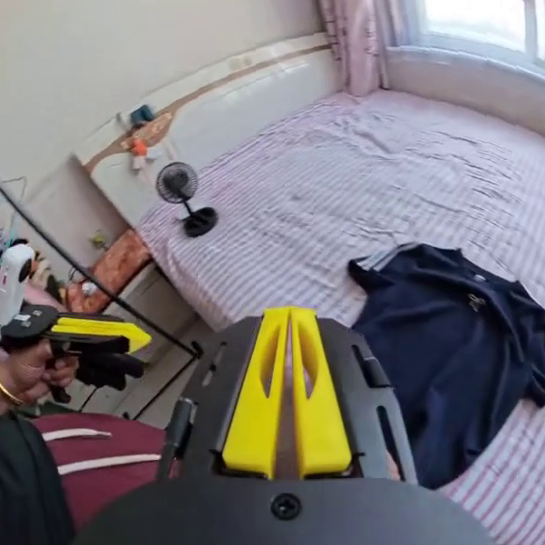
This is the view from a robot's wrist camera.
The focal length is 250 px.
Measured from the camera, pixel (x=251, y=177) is 126.2 centimeters away.
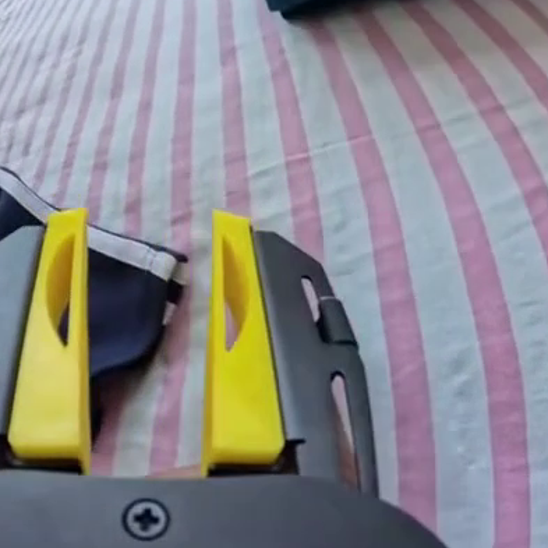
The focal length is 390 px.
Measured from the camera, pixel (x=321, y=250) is 19.4 centimeters away.
